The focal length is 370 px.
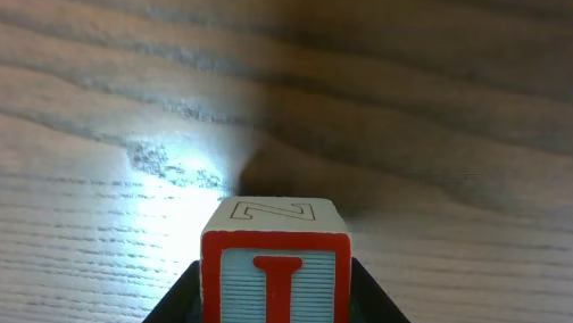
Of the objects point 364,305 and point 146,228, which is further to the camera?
point 146,228

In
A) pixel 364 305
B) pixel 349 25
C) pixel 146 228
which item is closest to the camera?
pixel 364 305

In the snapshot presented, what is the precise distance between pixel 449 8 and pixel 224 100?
62 mm

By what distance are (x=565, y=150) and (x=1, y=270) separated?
0.587ft

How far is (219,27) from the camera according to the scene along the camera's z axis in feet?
0.309

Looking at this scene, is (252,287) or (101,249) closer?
(252,287)

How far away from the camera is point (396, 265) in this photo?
0.385 ft

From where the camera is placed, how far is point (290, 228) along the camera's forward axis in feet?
0.251

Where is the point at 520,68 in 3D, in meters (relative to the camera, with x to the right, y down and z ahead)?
(0.060, -0.024, 0.097)

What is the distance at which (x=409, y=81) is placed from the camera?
3.87 inches

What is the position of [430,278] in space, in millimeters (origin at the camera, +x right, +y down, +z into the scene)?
(45, 37, 119)

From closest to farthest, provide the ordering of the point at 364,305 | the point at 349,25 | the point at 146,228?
the point at 364,305, the point at 349,25, the point at 146,228

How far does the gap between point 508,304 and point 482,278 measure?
0.014 metres

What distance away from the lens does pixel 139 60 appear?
0.318 ft

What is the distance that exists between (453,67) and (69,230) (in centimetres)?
12.3

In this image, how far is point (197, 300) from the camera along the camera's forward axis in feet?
0.251

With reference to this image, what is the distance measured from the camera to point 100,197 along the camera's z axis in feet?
0.364

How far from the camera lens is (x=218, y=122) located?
103 millimetres

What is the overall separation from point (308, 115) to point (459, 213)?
0.054 meters

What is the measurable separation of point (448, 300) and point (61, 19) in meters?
0.141

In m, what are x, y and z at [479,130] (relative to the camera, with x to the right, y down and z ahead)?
(0.052, -0.009, 0.102)

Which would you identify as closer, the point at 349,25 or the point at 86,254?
the point at 349,25

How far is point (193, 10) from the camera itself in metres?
0.093
